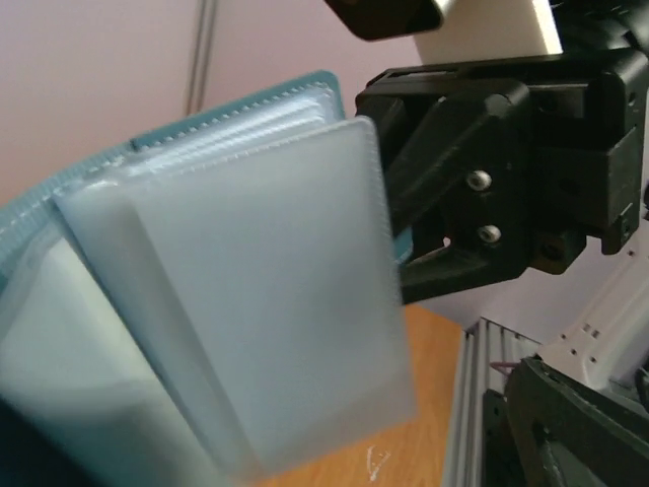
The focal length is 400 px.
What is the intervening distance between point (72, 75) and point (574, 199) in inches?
27.40

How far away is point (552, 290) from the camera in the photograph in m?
0.728

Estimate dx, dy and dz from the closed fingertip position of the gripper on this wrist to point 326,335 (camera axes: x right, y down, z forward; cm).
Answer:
(0.1, -0.9, 0.9)

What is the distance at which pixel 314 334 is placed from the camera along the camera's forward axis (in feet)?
0.339

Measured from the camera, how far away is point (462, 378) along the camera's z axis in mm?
623

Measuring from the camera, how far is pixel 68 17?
55.4 centimetres

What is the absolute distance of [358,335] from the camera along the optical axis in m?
0.108

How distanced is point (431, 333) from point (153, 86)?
2.254 ft

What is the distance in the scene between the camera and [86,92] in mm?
628

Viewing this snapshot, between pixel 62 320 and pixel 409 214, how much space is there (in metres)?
0.088

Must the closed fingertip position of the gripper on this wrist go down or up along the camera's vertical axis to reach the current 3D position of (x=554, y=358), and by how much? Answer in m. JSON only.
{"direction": "down", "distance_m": 0.096}

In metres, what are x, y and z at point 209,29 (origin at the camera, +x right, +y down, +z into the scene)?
(-0.222, -0.417, 0.780)

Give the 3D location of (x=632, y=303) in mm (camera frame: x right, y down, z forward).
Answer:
(302, 62, 382)

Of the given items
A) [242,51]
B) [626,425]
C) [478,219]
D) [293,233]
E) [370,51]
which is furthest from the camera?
[242,51]

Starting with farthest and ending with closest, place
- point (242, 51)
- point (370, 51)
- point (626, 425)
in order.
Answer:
point (242, 51) → point (370, 51) → point (626, 425)

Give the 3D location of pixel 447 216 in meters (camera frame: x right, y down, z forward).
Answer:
(0.044, -0.008, 0.138)

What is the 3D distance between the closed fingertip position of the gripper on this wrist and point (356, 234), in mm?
36

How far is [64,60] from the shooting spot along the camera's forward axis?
1.879ft

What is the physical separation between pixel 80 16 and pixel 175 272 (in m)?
0.664

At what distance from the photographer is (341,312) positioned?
0.345 feet

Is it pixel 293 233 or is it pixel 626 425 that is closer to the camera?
pixel 626 425

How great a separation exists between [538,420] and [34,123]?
27.84 inches

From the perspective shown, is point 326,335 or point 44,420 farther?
point 326,335

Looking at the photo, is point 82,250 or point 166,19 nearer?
point 82,250

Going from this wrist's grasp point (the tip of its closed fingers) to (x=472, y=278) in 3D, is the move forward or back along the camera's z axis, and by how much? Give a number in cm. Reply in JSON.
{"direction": "forward", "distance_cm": 4.1}

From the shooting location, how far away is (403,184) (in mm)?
114
